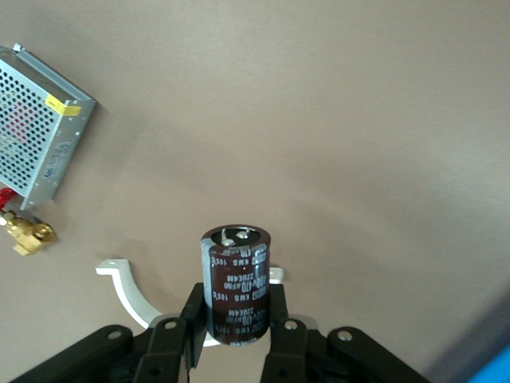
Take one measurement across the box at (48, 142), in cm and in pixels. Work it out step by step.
Real size ≈ 13.9 cm
Edges: (48, 65), (48, 200)
Size in pixels = 200 - 65 = 135 px
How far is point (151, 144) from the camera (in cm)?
30.8
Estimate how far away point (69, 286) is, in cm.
37.4
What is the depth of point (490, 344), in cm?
30.5
